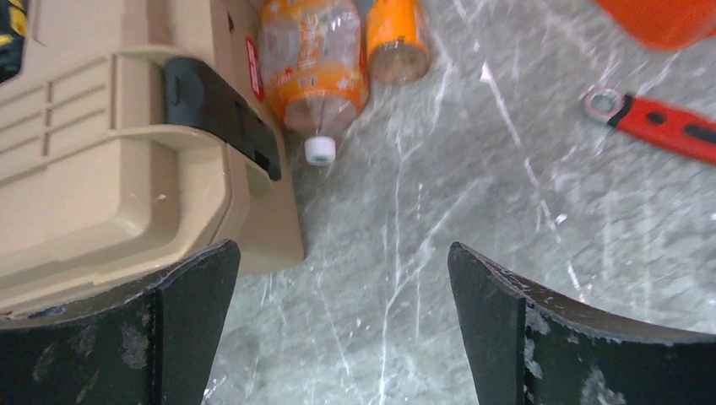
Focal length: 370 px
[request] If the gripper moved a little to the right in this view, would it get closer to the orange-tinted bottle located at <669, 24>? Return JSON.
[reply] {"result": "yes"}
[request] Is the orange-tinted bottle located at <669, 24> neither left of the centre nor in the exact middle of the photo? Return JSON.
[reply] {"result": "yes"}
